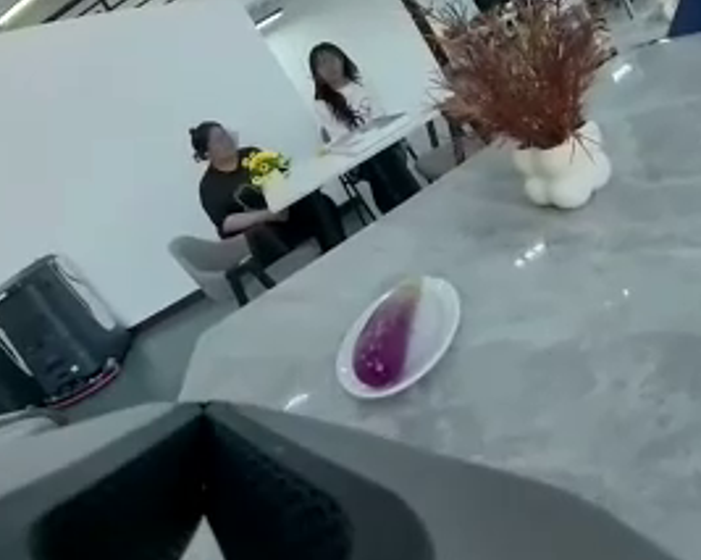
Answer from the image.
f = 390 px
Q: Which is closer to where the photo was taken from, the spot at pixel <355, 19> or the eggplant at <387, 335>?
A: eggplant at <387, 335>
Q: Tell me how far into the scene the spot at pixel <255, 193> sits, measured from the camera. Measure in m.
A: 2.05
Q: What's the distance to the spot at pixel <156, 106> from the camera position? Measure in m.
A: 2.69
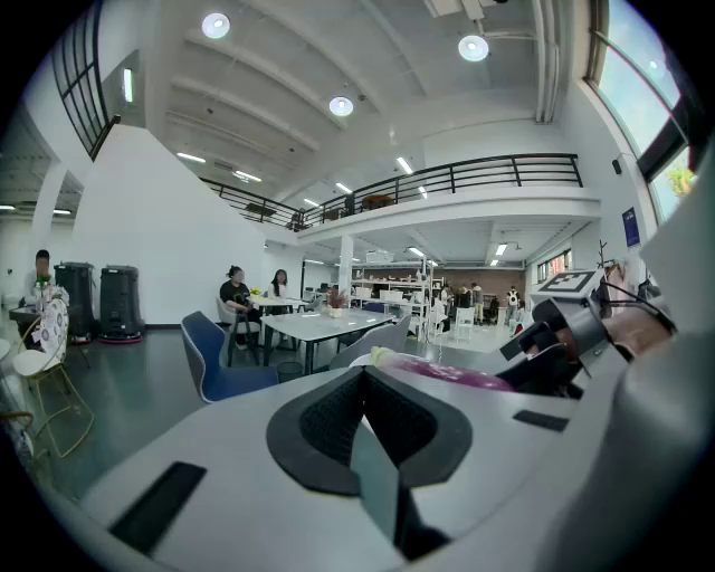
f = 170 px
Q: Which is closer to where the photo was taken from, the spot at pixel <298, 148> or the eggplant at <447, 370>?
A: eggplant at <447, 370>
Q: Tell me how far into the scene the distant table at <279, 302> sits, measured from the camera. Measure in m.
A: 2.13
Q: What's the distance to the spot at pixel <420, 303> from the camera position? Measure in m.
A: 3.23
